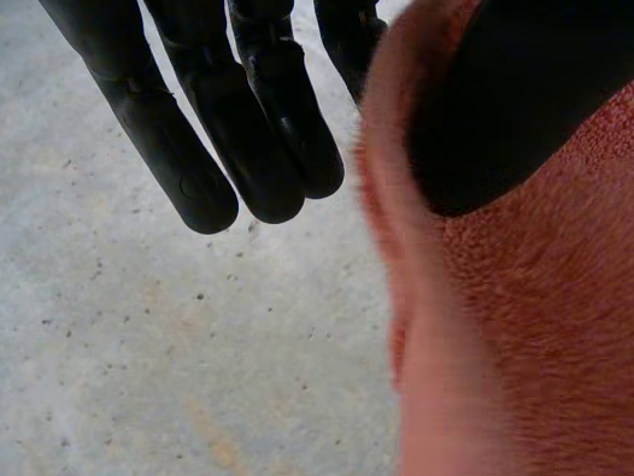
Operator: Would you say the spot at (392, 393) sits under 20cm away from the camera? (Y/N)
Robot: N
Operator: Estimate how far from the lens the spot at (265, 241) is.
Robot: 57.0cm
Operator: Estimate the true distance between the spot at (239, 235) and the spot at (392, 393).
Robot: 26.2cm
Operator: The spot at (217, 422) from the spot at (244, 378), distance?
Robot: 5.0cm
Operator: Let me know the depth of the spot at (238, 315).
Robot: 53.9cm
